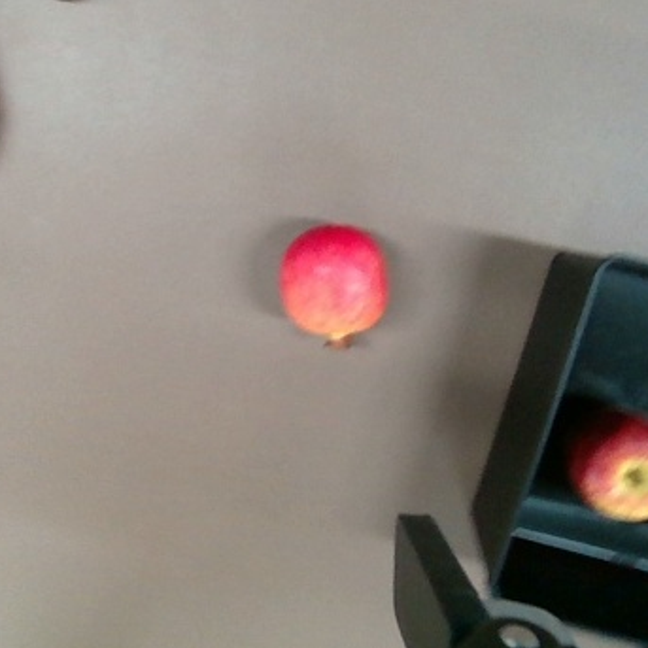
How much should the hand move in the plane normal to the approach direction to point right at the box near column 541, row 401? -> Right: 213 mm and down: 45 mm.
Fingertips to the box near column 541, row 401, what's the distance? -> ~373 mm.
